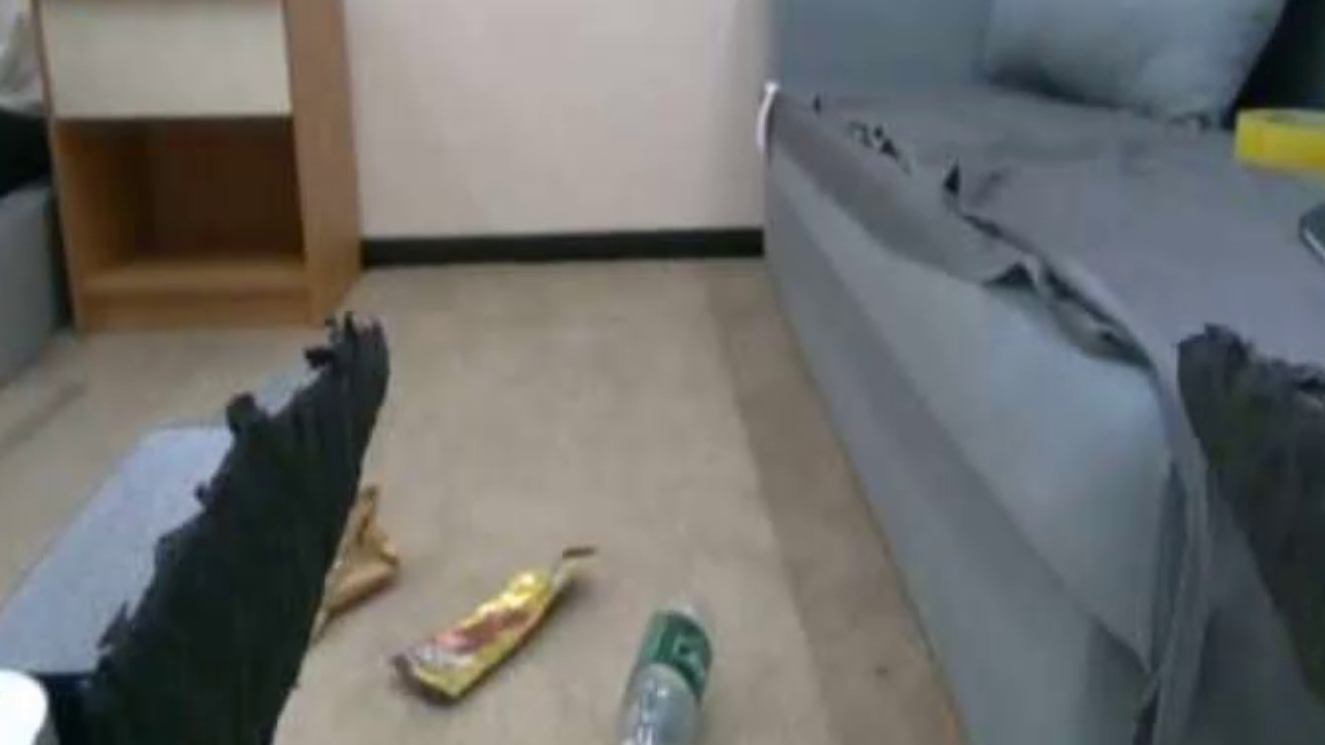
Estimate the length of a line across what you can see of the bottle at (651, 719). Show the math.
True size ≈ 6.4 cm
Edges: (621, 713), (696, 730)
Size in the image = √((696 - 621)² + (730 - 713)²) = 77 px
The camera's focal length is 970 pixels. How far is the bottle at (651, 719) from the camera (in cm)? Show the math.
Depth = focal length · true size / size in the image = 970 · 6.4 / 77 = 80.6 cm
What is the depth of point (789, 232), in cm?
151.5
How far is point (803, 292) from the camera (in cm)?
142.5
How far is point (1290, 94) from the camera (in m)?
1.294
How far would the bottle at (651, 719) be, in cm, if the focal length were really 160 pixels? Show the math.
Depth = focal length · true size / size in the image = 160 · 6.4 / 77 = 13.3 cm
